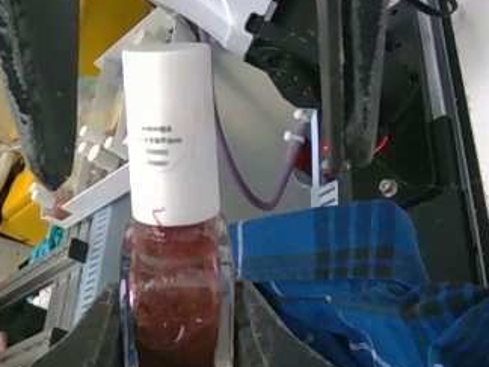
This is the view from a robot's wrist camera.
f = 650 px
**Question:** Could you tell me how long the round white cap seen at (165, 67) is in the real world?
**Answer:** I make the round white cap seen at (165, 67) about 3.1 cm.

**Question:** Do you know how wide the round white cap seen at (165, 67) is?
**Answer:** 1.5 cm, roughly.

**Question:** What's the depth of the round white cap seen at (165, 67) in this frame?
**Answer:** It's 10.8 cm away.

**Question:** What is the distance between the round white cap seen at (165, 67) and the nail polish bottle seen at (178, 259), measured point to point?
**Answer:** I get 3.3 cm.

